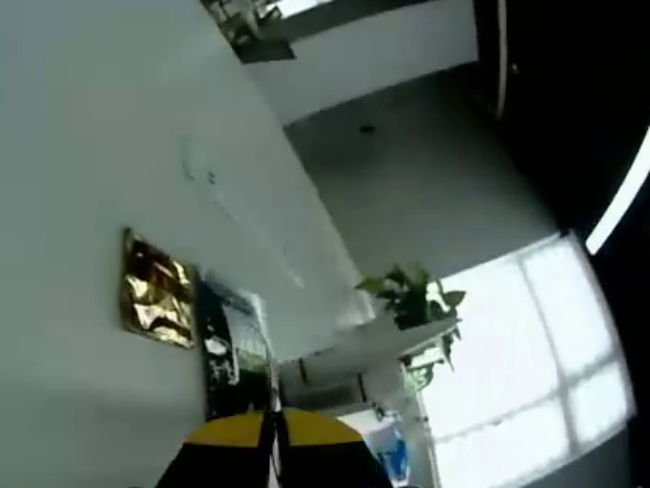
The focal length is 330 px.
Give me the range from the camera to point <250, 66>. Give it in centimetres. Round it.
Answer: 227
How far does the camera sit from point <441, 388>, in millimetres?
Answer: 2145
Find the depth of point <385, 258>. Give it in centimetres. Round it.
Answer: 264
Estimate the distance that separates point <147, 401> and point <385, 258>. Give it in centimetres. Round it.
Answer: 257
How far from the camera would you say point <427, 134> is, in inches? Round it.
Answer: 121
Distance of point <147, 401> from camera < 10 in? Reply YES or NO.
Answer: YES.
